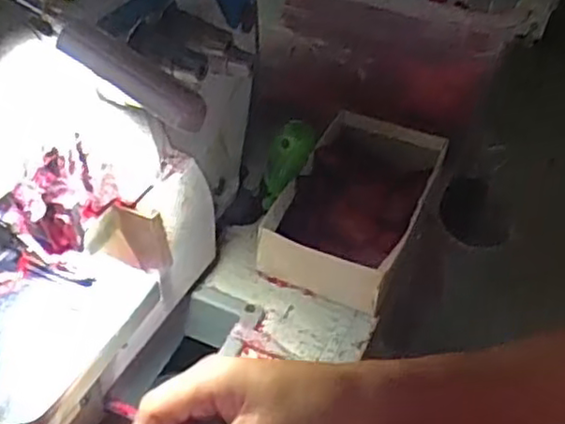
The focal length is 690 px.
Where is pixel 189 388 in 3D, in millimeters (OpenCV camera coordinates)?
(-43, 82, 320)

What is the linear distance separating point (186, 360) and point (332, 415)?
248mm

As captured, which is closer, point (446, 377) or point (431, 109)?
point (446, 377)

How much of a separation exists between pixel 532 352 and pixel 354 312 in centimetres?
16.2

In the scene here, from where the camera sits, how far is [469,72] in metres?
0.576

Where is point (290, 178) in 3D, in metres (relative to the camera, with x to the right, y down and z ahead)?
(0.007, -0.026, 0.541)

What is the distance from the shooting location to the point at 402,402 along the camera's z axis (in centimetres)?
34.2

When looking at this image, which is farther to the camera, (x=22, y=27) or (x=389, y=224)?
(x=389, y=224)

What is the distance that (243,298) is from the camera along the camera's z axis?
517 mm

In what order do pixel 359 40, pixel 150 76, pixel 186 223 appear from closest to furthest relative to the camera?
pixel 150 76
pixel 186 223
pixel 359 40

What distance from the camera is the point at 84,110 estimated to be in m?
0.382

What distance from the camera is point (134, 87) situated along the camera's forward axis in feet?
1.050

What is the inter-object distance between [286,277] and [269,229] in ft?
0.134

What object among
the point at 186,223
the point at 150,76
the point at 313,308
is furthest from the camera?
the point at 313,308

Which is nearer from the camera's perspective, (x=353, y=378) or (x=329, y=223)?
(x=353, y=378)

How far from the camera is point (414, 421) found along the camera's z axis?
347 millimetres

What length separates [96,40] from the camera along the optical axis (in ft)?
1.078

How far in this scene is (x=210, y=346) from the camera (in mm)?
537

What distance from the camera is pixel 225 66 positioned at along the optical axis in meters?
0.437

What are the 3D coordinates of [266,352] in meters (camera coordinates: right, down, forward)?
(-0.011, 0.098, 0.486)

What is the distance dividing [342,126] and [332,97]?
37mm

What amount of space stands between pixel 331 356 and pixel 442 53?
0.261 metres

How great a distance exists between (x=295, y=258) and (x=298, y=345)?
6.4 cm
